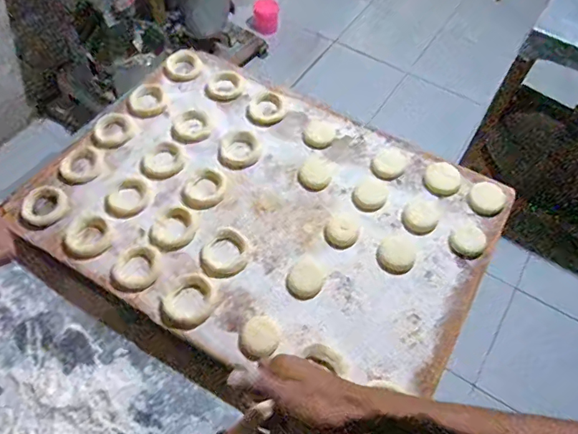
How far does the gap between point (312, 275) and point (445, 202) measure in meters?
0.225

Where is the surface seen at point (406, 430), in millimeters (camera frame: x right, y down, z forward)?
(99, 181, 394)

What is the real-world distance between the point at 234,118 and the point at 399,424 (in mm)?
517

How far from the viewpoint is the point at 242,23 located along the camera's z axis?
8.223ft

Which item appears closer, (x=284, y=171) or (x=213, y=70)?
(x=284, y=171)

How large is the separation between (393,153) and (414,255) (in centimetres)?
17.0

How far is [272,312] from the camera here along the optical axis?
0.582 m

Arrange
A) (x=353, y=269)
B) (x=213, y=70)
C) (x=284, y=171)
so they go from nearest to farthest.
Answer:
(x=353, y=269), (x=284, y=171), (x=213, y=70)

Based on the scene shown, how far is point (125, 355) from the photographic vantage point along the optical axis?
1.930 ft

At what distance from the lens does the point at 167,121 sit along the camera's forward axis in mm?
756

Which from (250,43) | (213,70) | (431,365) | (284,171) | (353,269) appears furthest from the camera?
(250,43)

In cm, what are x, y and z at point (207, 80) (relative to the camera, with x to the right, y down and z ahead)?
(-13.6, -22.8, 79.4)

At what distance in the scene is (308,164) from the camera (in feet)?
2.323

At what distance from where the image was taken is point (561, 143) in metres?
0.588

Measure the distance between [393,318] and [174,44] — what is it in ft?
6.024

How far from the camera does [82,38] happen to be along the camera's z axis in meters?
1.748

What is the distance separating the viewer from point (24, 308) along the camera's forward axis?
2.028 feet

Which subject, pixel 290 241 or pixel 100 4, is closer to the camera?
pixel 290 241

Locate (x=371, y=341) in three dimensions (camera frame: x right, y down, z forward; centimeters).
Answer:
(9.9, 15.0, 56.2)

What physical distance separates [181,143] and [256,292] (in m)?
0.272

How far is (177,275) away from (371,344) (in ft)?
0.843

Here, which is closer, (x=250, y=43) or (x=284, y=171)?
(x=284, y=171)

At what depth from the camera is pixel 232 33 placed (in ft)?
7.654
